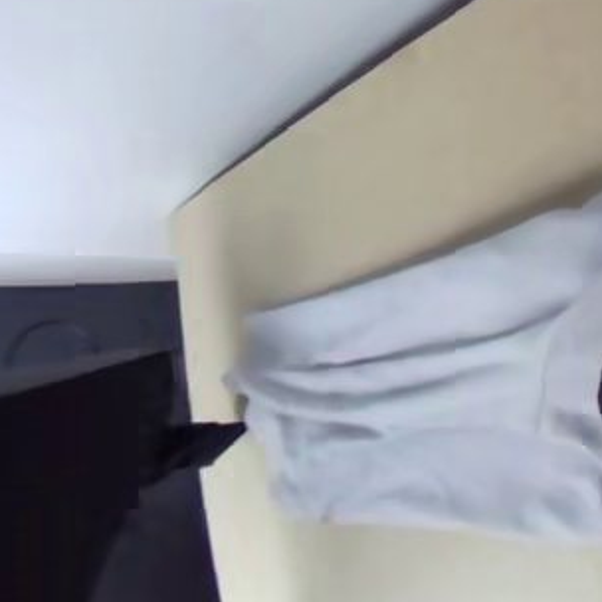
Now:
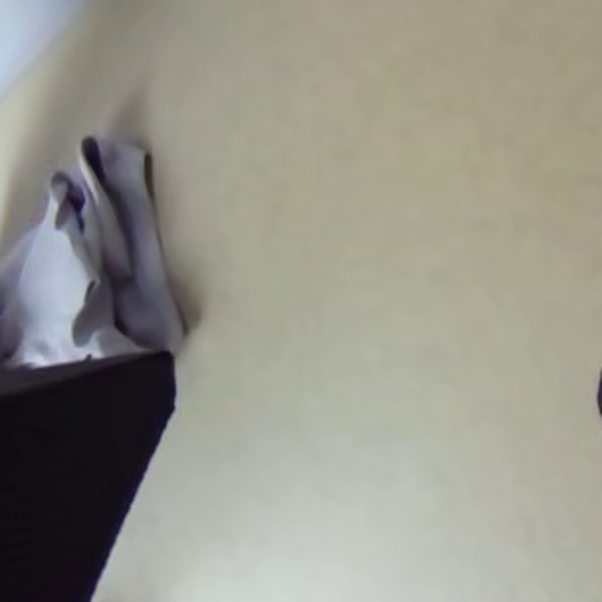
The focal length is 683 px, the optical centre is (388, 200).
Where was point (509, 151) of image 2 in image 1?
out of view
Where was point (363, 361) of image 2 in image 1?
[597, 577]
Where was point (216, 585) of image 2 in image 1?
out of view
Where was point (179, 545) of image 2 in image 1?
out of view
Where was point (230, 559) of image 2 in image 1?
out of view
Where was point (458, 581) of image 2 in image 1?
out of view
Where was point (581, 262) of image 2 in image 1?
out of view
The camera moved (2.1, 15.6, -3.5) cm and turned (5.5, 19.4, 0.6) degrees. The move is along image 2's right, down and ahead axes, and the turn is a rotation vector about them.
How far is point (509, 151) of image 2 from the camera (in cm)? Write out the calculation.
Match in image 1: out of view, so can't triangulate
Depth ≈ 31.8 cm
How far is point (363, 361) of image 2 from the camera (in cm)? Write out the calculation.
Match in image 1: (597, 577)
Lens distortion: too large to triangulate
Depth ≈ 36.2 cm
